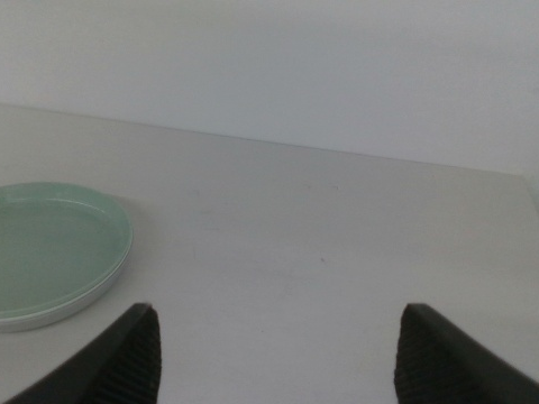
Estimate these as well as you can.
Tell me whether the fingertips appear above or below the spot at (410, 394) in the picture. above
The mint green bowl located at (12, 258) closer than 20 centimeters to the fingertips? no
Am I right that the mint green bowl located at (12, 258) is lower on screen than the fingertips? no
